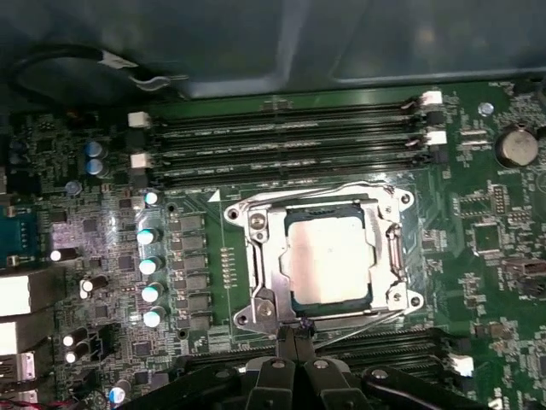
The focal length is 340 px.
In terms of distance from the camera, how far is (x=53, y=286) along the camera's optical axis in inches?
6.62

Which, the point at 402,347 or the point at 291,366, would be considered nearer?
the point at 291,366

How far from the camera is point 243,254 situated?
0.18 meters

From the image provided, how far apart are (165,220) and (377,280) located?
116mm

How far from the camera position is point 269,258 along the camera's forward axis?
0.18 m

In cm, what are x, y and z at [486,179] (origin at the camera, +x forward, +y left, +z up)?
(19.1, -12.2, 1.7)

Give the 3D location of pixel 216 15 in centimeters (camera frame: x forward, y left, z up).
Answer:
(11.8, 2.0, 6.8)

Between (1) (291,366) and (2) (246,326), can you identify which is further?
(2) (246,326)

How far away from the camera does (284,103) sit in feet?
0.60

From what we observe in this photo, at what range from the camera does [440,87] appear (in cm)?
19.1

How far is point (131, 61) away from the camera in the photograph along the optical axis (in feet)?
0.47

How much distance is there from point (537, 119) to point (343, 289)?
151mm

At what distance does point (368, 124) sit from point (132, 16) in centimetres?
12.4

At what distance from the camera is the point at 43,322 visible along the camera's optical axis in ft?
0.54

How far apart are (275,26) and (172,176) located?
0.09m

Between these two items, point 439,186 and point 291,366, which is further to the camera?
point 439,186

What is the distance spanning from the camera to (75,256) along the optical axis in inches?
6.94
